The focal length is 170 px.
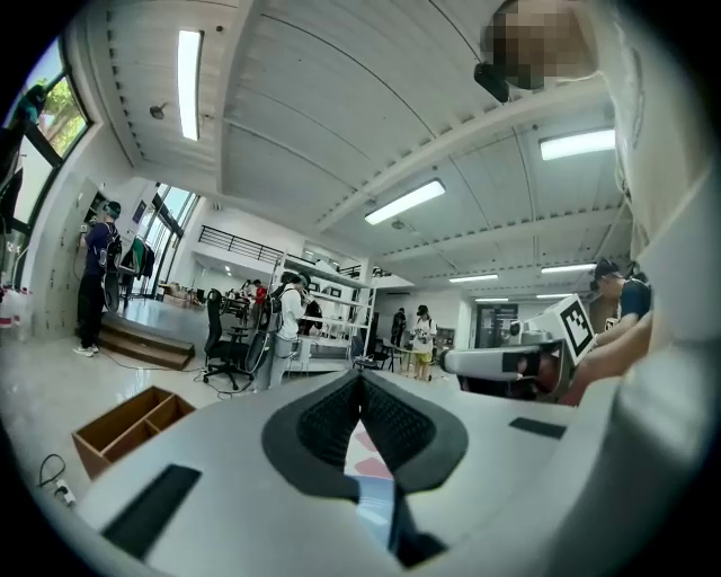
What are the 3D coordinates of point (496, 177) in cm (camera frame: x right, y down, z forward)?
(164.0, -130.1, 149.9)

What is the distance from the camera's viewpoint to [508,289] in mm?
4424

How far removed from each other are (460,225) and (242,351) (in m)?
3.85

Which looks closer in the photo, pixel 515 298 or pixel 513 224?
pixel 513 224

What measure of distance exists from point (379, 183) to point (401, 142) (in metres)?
0.57

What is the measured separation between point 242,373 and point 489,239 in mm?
4396

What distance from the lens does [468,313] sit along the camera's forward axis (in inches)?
195.91

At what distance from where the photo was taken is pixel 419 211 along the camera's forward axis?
8.103 ft

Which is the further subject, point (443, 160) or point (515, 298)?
point (515, 298)

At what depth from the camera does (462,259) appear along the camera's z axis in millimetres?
3671

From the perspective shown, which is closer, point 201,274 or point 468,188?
point 468,188

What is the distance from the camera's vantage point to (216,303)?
174.6 centimetres

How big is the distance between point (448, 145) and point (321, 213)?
230.8 centimetres

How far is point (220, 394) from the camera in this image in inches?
52.90

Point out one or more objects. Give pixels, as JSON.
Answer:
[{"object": "wooden box", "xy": [126, 423]}]

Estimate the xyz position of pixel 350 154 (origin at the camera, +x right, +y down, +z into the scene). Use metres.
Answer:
(-0.095, -1.522, 1.687)

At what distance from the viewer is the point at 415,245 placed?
11.667 feet

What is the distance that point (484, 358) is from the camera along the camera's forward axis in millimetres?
130
